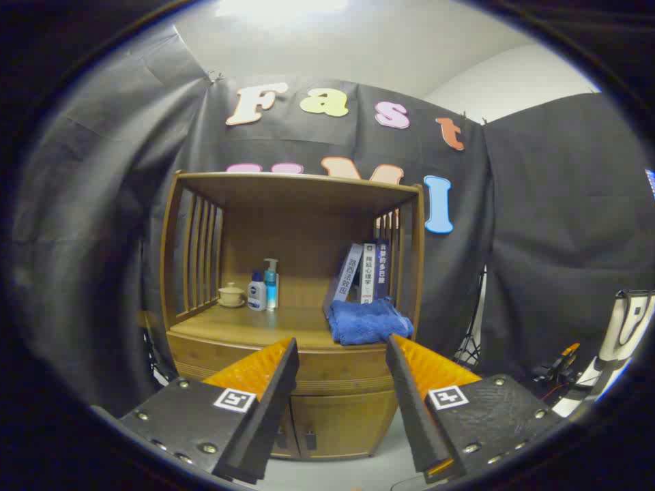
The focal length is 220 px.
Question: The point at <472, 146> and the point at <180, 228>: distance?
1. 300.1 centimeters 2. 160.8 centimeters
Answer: 2

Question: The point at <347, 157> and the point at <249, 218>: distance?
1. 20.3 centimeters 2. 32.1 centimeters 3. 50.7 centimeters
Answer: 3

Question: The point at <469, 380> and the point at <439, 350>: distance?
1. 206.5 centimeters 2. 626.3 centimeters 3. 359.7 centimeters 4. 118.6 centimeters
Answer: 4

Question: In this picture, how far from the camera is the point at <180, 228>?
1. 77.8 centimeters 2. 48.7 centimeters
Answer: 1

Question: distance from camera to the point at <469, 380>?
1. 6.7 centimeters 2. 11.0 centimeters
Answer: 1

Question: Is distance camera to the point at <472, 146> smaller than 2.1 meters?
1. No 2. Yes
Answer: 2

